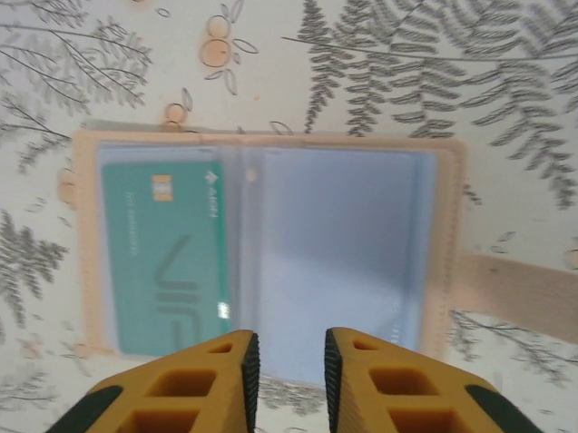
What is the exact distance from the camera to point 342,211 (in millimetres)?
138

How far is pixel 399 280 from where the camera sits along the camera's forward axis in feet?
0.455

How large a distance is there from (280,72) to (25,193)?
0.138 m

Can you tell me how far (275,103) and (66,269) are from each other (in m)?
0.130

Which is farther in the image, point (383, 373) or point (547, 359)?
point (547, 359)

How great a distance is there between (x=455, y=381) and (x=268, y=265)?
9.0cm

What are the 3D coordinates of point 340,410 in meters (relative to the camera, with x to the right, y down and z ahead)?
(0.010, 0.039, 0.071)

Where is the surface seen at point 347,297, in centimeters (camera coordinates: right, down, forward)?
(2.3, 3.2, 14.1)

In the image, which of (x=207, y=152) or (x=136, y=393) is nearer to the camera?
(x=136, y=393)

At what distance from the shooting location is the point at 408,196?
0.135m

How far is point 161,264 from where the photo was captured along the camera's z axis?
0.154 m

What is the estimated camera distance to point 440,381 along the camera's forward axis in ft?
0.211

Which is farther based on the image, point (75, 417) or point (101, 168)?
point (101, 168)

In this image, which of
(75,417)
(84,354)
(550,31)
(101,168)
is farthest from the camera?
(84,354)

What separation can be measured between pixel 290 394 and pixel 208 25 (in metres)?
0.159

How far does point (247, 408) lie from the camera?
75 millimetres

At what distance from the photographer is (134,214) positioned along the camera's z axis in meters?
0.153

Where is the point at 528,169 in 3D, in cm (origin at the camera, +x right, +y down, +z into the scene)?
(8.5, -1.7, 12.5)

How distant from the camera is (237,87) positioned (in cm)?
14.4

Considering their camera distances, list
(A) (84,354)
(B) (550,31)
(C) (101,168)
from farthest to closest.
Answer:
1. (A) (84,354)
2. (C) (101,168)
3. (B) (550,31)

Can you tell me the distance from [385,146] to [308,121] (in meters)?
0.031

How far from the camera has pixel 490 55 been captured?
4.83 inches

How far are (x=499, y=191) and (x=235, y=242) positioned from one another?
102 millimetres
